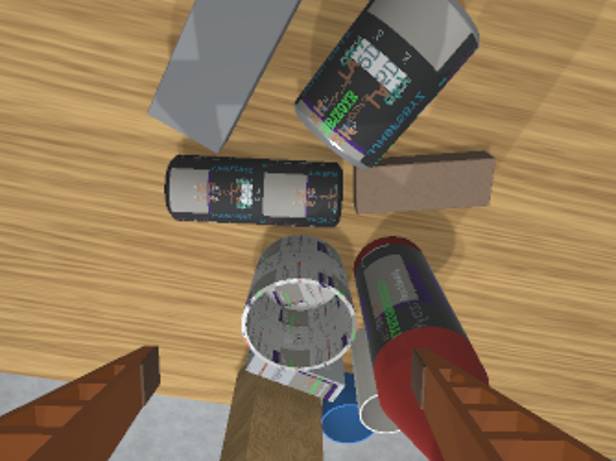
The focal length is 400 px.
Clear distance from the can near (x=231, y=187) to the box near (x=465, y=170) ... 11 millimetres
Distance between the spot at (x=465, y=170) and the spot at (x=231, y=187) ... 184 millimetres
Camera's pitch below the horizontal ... 64 deg
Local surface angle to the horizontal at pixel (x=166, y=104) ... 0 deg
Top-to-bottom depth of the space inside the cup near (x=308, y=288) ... 74 millimetres
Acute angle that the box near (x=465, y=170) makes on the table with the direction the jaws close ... 4 deg
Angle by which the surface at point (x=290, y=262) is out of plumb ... 2 deg
